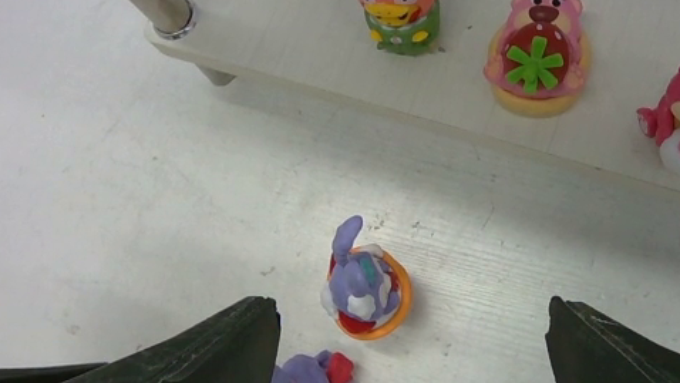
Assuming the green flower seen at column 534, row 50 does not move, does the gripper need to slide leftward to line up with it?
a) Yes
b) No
b
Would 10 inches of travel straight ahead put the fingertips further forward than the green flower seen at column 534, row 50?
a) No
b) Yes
b
